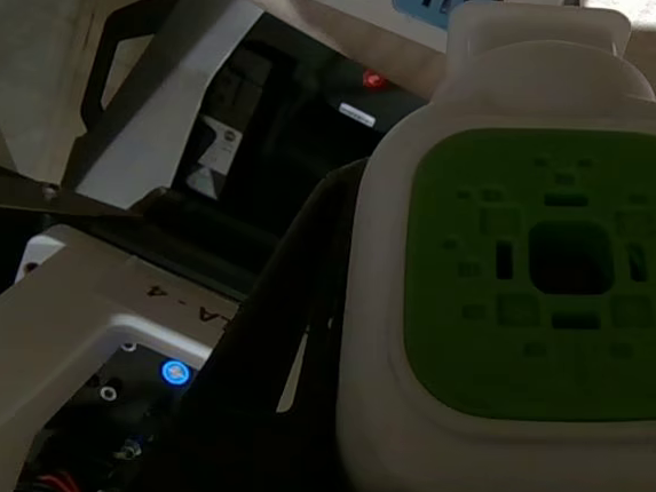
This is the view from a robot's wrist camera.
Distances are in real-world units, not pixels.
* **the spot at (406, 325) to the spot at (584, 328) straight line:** 1.9cm
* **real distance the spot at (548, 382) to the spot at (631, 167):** 2.9cm
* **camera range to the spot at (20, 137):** 129.7cm
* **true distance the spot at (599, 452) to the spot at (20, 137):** 134.3cm
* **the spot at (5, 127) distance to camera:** 129.8cm
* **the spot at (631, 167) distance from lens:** 8.2cm
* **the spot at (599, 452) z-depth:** 6.8cm
